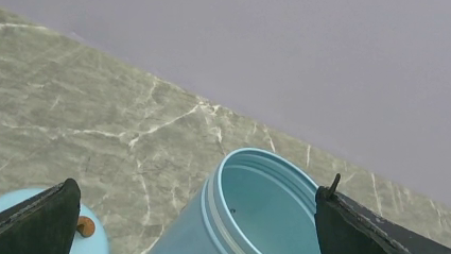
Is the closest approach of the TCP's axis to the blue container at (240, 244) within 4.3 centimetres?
nope
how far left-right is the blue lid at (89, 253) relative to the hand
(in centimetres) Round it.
left: 9 centimetres
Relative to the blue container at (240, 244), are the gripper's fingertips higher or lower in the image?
higher
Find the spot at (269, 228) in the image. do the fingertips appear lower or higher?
higher
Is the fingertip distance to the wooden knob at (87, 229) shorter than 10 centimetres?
nope
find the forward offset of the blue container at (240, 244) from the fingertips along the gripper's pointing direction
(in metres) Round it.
~0.03 metres
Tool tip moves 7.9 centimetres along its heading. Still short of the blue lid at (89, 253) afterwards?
nope
